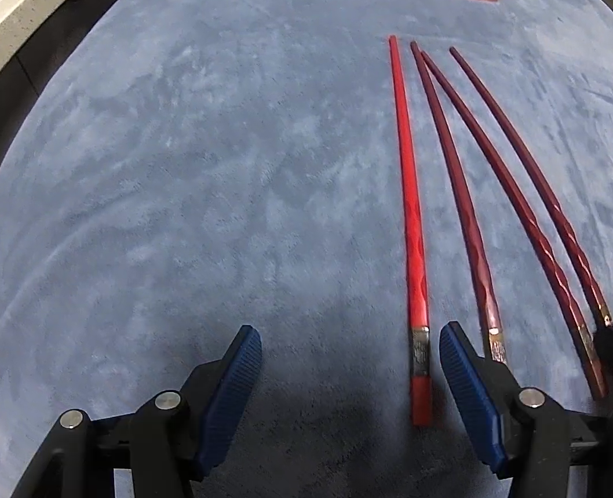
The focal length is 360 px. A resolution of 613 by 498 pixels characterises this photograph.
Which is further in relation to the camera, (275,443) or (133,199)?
(133,199)

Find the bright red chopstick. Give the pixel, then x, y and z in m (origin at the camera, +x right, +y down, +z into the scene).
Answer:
[413, 259], at (0.046, 0.005, 0.149)

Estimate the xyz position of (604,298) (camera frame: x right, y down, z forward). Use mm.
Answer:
(153, 28, 136)

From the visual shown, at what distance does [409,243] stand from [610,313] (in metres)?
0.120

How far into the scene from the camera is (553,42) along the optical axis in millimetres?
234

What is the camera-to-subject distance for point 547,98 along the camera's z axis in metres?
0.198

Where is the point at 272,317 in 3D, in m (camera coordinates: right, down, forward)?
(-0.014, 0.028, 0.143)

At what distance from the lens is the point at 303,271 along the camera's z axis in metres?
0.151

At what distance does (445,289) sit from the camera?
14.5 cm

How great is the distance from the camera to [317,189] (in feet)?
0.547

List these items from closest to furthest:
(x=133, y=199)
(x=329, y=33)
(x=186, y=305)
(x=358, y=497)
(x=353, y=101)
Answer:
(x=358, y=497) → (x=186, y=305) → (x=133, y=199) → (x=353, y=101) → (x=329, y=33)

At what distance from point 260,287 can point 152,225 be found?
6.3cm

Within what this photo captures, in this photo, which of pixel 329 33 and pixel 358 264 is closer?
pixel 358 264

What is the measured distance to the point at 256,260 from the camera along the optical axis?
153 mm

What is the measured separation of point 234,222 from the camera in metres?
0.161

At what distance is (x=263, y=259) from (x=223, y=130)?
0.262ft

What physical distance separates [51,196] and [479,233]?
237mm

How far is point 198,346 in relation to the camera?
139 mm
